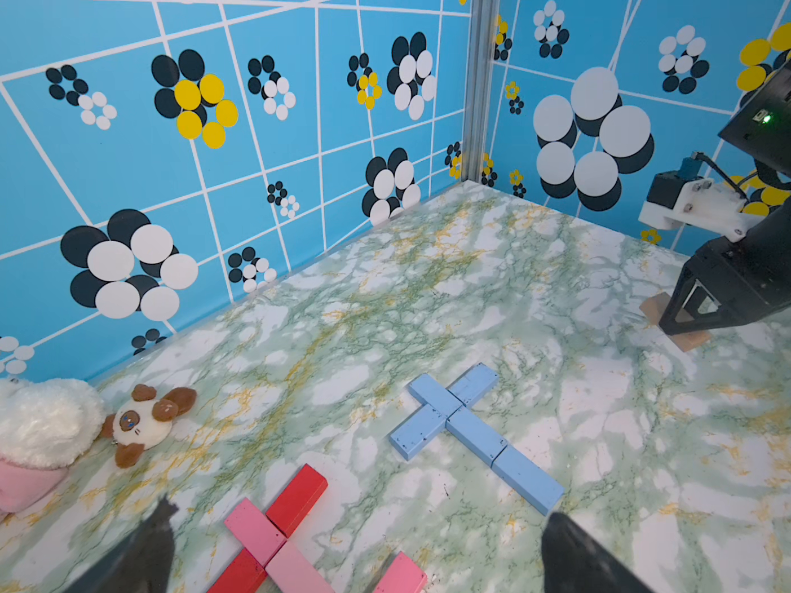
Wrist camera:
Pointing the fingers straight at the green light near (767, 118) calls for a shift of 28.2 cm to the right and 8.5 cm up.
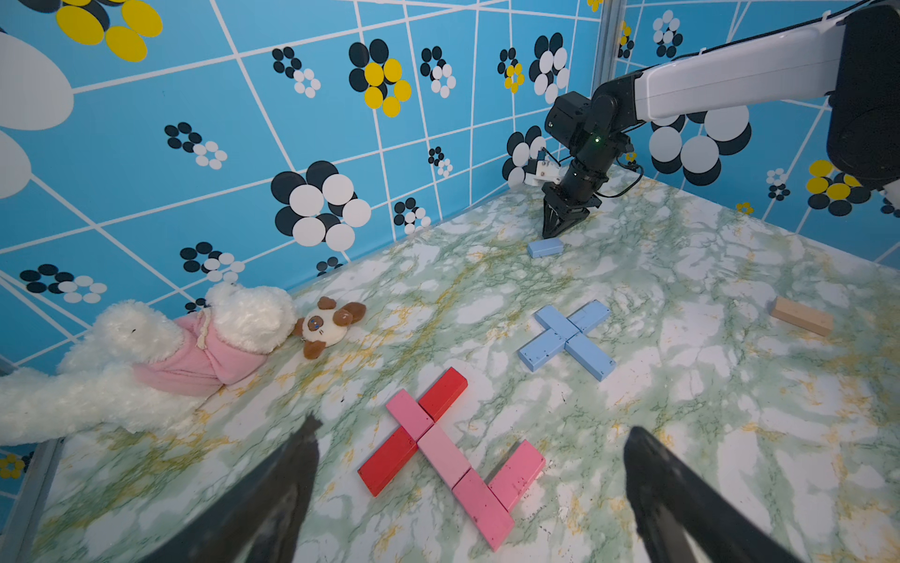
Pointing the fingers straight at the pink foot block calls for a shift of 5.4 cm to the right and 24.2 cm down.
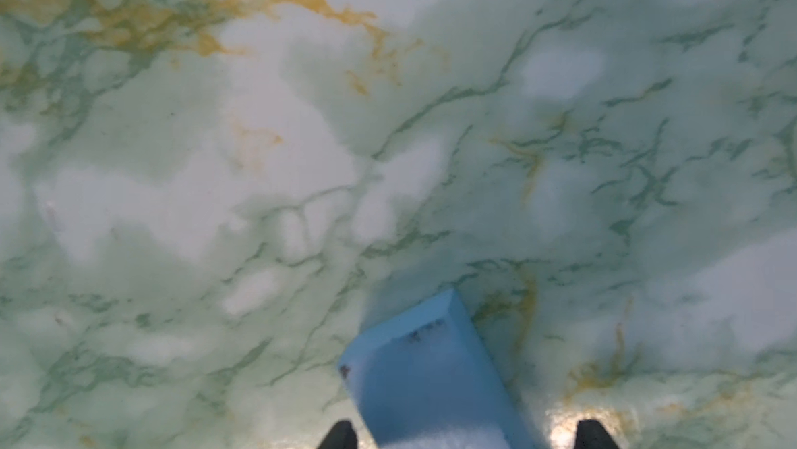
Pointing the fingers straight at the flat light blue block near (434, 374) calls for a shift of 0.5 cm to the left and 1.4 cm up.
